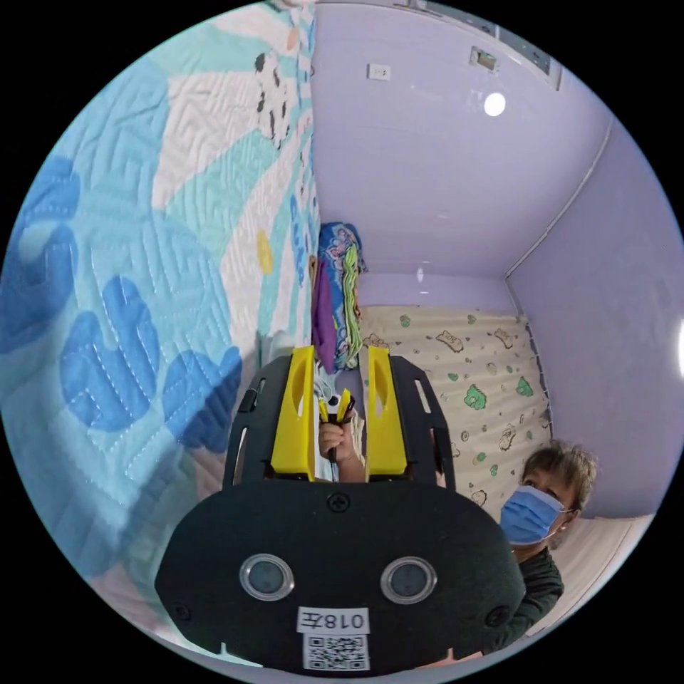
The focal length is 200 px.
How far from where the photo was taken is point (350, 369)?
153.1 centimetres

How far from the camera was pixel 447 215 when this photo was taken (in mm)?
1187

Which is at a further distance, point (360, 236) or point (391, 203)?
point (360, 236)

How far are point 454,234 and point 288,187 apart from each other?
1.607 m

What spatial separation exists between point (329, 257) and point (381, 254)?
2.265 ft

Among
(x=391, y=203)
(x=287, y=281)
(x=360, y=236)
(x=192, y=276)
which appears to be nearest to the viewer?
(x=192, y=276)

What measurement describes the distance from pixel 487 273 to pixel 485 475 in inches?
77.82

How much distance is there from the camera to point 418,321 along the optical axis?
1.600 m

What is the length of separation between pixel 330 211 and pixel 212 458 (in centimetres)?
147.1

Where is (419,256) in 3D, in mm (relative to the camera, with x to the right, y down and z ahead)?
(662, -838, 1611)

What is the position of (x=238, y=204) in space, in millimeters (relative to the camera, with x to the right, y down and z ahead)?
(-96, -131, 136)

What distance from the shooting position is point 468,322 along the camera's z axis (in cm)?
161.4

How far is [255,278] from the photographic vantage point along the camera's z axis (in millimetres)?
187

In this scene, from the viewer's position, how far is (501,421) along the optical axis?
127.8 centimetres

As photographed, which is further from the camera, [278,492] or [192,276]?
[192,276]

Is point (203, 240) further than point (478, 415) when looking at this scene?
No

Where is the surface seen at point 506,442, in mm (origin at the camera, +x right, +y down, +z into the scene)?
(1322, 760, 1214)

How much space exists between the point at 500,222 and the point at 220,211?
1.967 meters

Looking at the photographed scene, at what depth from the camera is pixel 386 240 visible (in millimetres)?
1452

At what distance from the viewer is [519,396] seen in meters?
1.359

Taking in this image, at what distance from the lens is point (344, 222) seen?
126.8 cm

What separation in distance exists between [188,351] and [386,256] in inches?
70.39

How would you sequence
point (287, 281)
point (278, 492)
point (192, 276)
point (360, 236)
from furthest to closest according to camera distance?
point (360, 236), point (287, 281), point (192, 276), point (278, 492)
